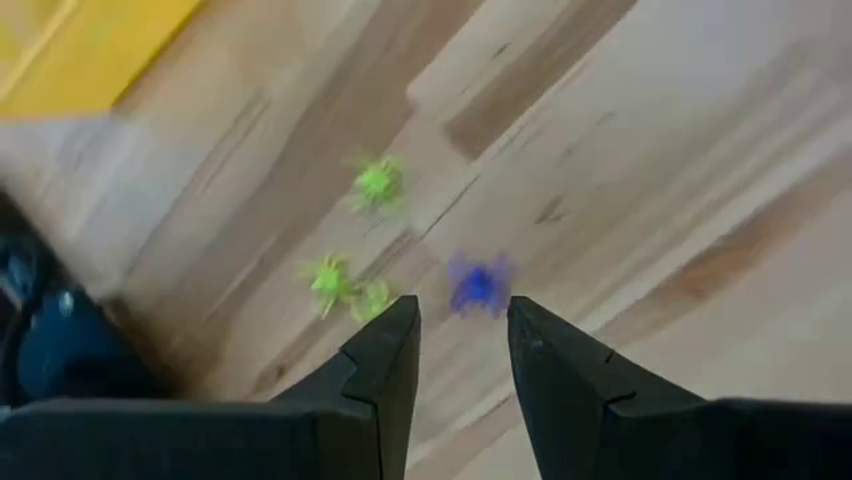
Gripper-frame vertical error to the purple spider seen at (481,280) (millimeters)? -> The TCP, moving up or down in the gripper's own frame to center on the purple spider seen at (481,280), needs to go 26 millimeters down.
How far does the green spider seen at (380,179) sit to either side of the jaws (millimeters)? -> Lining my fingers up with the green spider seen at (380,179) takes a sideways move of 33 millimeters left.
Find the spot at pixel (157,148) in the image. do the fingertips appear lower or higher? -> The fingertips are lower in the image.
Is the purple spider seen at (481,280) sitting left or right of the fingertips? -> Aligning the TCP with the purple spider seen at (481,280) requires a shift to the right.
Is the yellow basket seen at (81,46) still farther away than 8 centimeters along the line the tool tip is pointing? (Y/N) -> Y
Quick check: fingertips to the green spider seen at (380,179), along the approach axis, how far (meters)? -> The approach depth from the fingertips to the green spider seen at (380,179) is about 0.101 meters.
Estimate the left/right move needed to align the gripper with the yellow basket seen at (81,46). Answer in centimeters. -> With respect to the gripper tips, the lateral displacement of the yellow basket seen at (81,46) is 16.1 centimeters left.
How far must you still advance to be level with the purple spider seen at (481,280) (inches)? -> The remaining forward travel before the fingers are even with the purple spider seen at (481,280) is 3.2 inches.
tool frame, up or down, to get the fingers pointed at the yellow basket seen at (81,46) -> To aim directly at the yellow basket seen at (81,46), the end effector must shift, in its own frame, up.
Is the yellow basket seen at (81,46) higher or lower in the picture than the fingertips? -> The yellow basket seen at (81,46) is higher in the picture.
